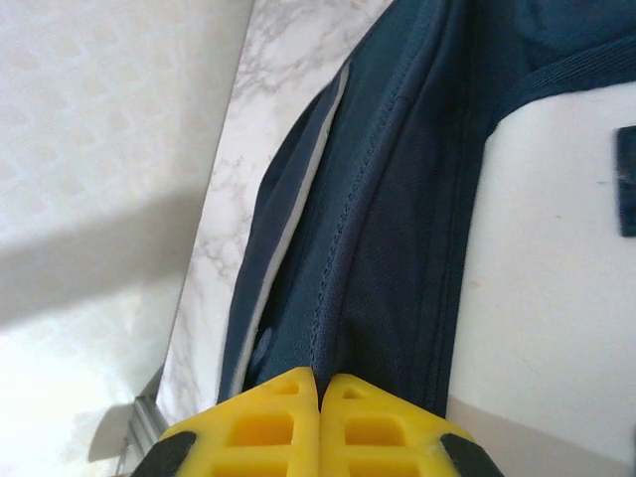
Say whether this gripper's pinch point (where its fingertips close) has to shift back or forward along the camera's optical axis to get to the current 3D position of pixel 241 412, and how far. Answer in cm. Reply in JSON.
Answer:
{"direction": "back", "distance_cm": 2.2}

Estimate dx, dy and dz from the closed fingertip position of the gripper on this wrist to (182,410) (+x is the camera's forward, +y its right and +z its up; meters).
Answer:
(0.412, -0.177, -0.184)

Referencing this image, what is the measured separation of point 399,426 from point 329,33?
40.2cm

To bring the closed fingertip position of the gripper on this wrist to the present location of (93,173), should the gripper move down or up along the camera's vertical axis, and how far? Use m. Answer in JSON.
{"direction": "up", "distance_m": 0.128}

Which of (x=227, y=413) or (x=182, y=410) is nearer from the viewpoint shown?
(x=227, y=413)

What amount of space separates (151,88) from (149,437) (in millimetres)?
501

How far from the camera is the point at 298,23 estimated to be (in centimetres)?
43.7

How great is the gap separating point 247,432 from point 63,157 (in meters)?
0.546

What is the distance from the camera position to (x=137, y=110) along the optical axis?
53.9 cm

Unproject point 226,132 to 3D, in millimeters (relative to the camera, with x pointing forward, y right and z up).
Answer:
(536, -126, 150)

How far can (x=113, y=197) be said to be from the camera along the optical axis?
21.38 inches

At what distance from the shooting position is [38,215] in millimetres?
492

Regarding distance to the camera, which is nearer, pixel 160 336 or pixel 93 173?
pixel 93 173

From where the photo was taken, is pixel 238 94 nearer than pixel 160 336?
Yes

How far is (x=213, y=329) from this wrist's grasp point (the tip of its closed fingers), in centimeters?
40.8

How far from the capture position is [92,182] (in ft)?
1.717

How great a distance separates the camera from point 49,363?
0.538 meters

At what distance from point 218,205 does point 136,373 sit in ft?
1.052

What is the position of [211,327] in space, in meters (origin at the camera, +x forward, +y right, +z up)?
(0.479, -0.131, -0.105)

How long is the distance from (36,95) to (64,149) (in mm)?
66

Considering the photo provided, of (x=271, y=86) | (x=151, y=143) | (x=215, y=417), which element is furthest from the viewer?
(x=151, y=143)

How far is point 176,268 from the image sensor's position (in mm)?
624

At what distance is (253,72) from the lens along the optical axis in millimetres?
502

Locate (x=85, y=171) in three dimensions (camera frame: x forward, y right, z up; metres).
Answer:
(0.516, -0.308, 0.094)

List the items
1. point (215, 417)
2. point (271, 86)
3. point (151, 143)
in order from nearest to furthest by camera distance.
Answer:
1. point (215, 417)
2. point (271, 86)
3. point (151, 143)

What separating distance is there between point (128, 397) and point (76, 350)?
12.4 cm

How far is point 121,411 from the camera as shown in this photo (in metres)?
0.621
